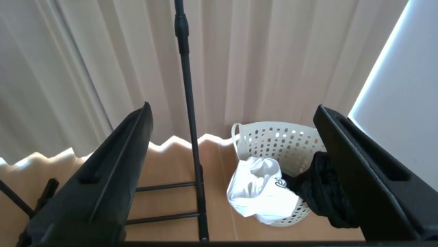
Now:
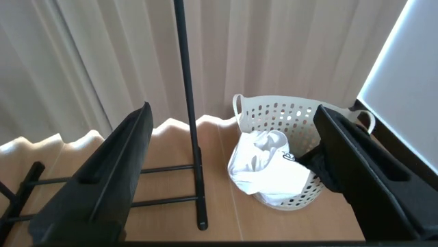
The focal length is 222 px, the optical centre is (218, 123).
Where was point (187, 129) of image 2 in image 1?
[189, 146]
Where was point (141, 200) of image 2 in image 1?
[146, 217]
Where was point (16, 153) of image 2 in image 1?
[31, 169]
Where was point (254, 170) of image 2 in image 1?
[250, 195]
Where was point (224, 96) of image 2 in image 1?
[224, 117]
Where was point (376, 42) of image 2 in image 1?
[365, 69]
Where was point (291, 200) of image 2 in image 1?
[284, 219]
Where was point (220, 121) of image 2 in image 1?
[220, 140]
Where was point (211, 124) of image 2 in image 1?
[212, 143]
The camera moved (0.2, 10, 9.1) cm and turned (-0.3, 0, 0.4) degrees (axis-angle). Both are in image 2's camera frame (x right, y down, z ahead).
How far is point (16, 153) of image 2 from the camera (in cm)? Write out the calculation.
In image 1: (31, 169)
Lens distortion: small
Corrected for the turn = (31, 169) rotated by (0.3, 0, -0.4) degrees = (32, 169)
Parallax in x = 32 - 16 = 16 px
Pixels from centre = 32 - 218 = -186 px
Depth = (focal length * move right - pixels from centre * move ahead) / parallax = (222 * 0.2 - (-186) * 9.1) / 16 = (44.4 - (-1692.6)) / 16 = 1737 / 16 = 108.6 cm
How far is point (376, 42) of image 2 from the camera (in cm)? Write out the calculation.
In image 1: (365, 69)
Lens distortion: small
Corrected for the turn = (365, 69) rotated by (0.3, 0, -0.4) degrees = (365, 67)
Parallax in y = 67 - 42 = 25 px
Pixels from centre = 67 - 123 = -56 px
Depth = (focal length * move down - pixels from centre * move ahead) / parallax = (222 * 10 - (-56) * 9.1) / 25 = (2220 - (-509.6)) / 25 = 2729.6 / 25 = 109.2 cm
